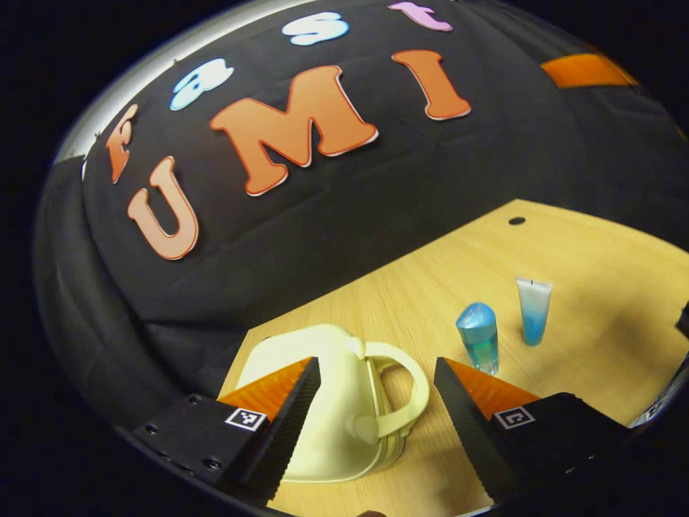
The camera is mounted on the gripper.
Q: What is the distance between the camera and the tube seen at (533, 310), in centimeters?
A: Approx. 18.0cm
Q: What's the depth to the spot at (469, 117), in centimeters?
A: Approx. 45.4cm
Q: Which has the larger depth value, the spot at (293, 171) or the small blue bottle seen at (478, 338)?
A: The spot at (293, 171)
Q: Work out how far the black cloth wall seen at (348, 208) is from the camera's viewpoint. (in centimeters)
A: Approx. 58.9cm
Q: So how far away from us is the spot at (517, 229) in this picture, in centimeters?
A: Approx. 47.3cm
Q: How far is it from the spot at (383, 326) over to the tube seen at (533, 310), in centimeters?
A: Approx. 33.0cm
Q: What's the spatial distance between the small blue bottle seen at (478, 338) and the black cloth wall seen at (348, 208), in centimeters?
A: Approx. 49.0cm
